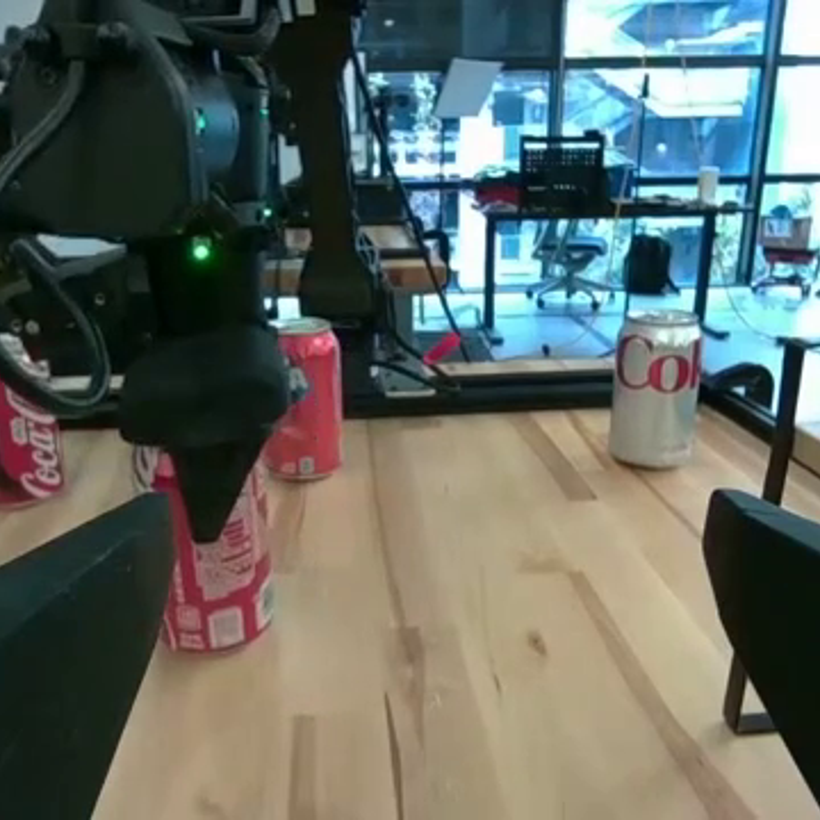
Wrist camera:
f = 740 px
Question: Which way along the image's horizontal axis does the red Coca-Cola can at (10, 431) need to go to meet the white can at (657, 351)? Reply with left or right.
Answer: Right.

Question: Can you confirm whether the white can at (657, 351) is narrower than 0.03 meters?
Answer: No.

